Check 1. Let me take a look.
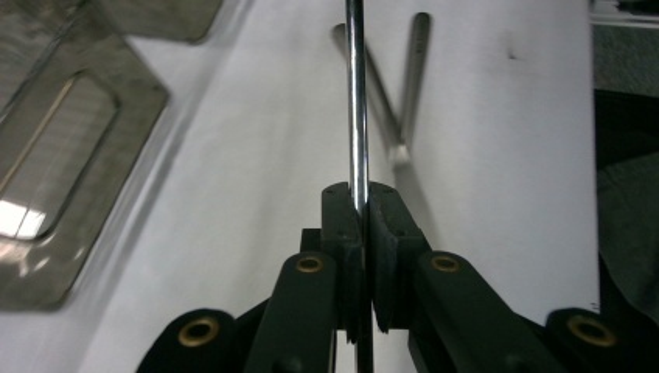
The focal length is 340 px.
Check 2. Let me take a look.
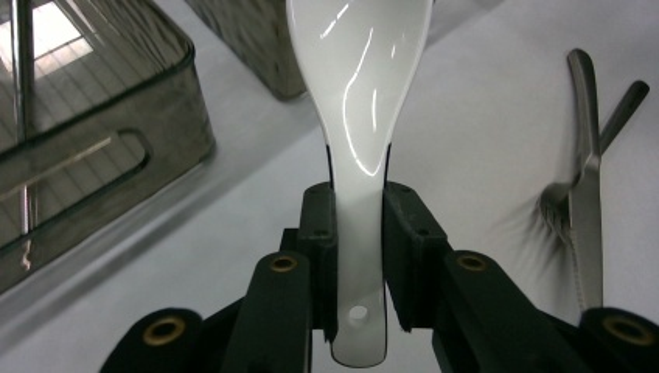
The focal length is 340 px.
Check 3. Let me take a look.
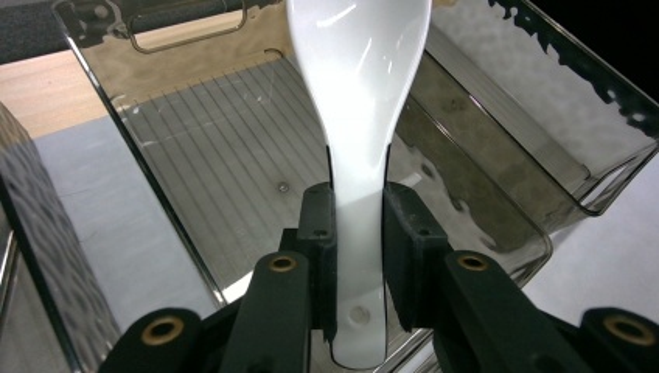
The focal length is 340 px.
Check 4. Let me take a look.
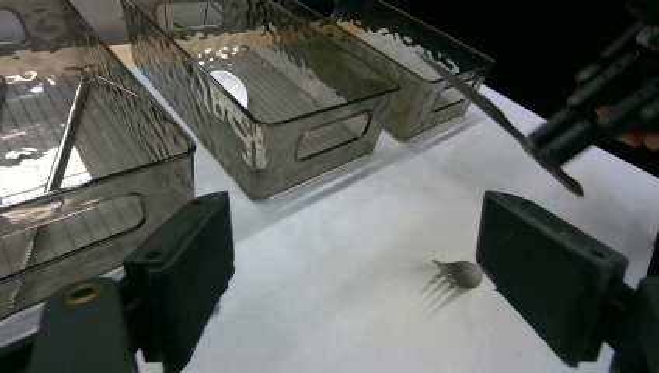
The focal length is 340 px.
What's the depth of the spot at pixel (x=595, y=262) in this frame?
Approximately 6.1 centimeters
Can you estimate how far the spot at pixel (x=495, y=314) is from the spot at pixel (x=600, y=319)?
Approximately 20.8 centimeters
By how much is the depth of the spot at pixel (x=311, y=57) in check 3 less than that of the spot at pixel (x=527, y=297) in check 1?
7.0 centimeters
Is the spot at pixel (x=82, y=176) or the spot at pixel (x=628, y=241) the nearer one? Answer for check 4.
The spot at pixel (x=82, y=176)
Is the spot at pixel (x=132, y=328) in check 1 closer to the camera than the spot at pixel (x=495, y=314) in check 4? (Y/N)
Y
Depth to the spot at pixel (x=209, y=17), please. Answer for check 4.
Approximately 41.4 centimeters
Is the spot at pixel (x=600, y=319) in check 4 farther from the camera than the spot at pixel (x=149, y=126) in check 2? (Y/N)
N
